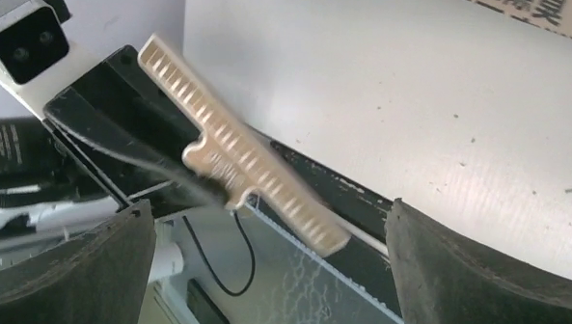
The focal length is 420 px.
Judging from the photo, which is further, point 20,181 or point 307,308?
point 307,308

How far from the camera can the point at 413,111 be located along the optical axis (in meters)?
0.433

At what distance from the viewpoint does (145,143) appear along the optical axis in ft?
0.802

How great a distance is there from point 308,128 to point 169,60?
36.4 centimetres

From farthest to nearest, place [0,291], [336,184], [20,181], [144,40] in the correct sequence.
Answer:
[144,40] > [336,184] > [20,181] > [0,291]

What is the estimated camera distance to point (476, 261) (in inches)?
3.62

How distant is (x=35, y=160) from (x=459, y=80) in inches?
14.45

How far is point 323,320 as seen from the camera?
1.901 feet

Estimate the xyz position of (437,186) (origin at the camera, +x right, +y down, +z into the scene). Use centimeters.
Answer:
(15.2, 2.5, 42.3)

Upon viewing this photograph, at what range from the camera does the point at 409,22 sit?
422 millimetres

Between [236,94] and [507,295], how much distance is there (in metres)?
0.628

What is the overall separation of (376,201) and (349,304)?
5.84 inches

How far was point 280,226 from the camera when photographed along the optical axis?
2.062 feet

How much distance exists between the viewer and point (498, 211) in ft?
1.247

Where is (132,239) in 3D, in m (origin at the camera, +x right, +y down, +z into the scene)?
(-0.045, 0.023, 0.122)

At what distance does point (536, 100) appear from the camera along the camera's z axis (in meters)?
0.343

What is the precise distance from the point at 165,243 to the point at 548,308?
956 mm

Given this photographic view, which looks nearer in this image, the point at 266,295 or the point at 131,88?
the point at 131,88

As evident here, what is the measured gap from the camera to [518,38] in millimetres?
347

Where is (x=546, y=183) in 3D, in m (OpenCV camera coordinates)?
(0.215, 0.018, 0.346)

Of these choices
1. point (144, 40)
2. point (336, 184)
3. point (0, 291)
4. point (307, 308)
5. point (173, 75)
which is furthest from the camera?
point (144, 40)

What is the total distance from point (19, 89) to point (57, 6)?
0.056 m

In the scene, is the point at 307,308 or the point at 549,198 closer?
the point at 549,198
